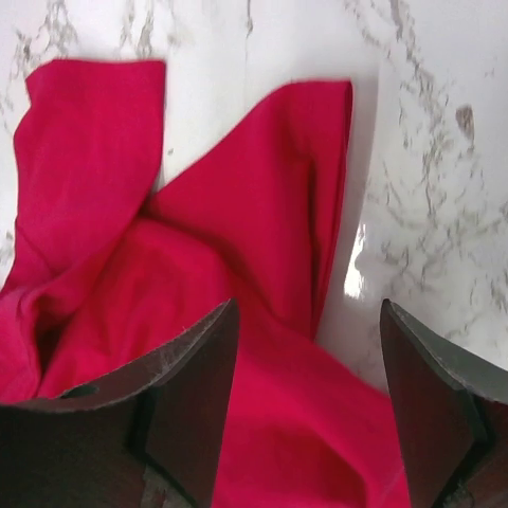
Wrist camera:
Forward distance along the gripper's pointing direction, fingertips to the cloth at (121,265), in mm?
Something like 80 mm.
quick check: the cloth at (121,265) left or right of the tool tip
Hmm, left.
